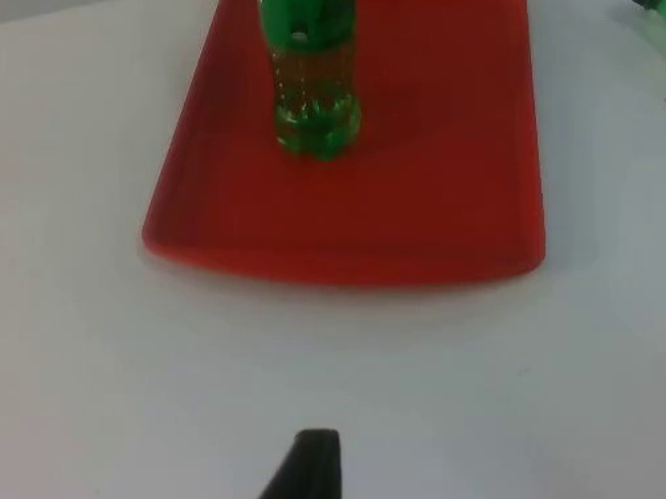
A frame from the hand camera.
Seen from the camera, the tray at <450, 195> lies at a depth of 548 mm.
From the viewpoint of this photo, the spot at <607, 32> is 669 mm away.
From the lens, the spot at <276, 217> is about 539 mm away.
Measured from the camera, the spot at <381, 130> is 594 mm away.
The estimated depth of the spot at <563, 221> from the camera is 532 mm.
